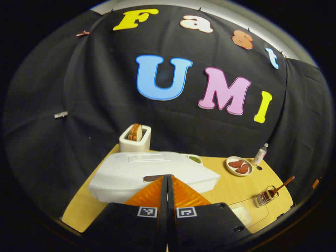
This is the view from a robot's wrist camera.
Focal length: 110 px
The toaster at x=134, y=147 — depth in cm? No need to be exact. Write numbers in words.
forty-eight centimetres
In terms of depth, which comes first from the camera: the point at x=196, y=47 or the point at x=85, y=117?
the point at x=196, y=47
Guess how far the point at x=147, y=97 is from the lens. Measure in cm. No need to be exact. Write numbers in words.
sixty-two centimetres
